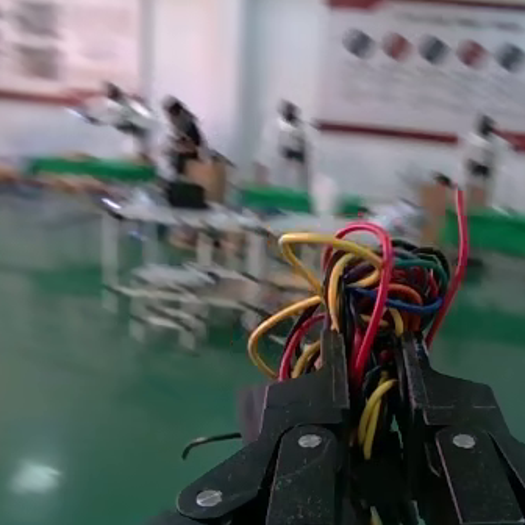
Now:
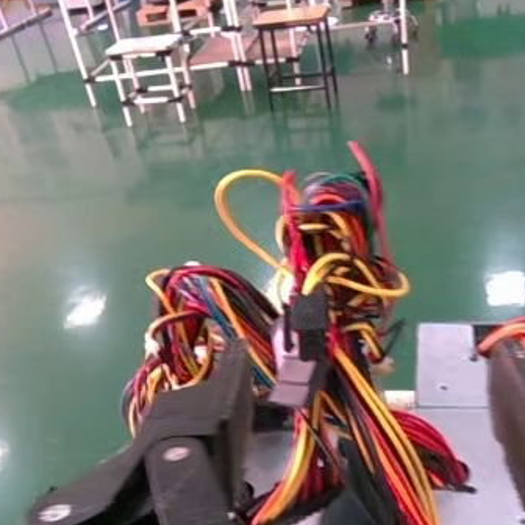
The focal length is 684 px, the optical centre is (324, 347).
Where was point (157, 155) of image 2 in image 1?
[153, 366]
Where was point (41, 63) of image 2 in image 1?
[73, 253]
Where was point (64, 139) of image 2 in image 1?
[72, 322]
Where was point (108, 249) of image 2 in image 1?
[83, 453]
